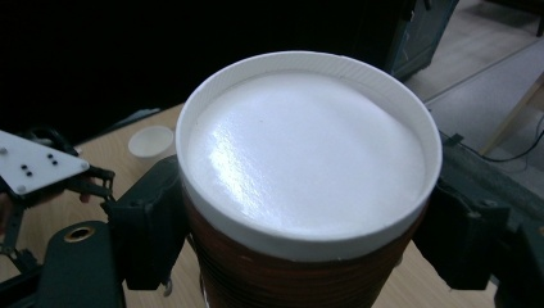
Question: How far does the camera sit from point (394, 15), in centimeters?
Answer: 130.1 cm.

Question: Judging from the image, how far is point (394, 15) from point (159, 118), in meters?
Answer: 1.200 m.

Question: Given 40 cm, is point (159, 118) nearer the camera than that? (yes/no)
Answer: No.

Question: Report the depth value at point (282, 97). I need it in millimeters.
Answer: 87 mm.

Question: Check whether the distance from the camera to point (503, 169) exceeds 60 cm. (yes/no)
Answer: Yes.

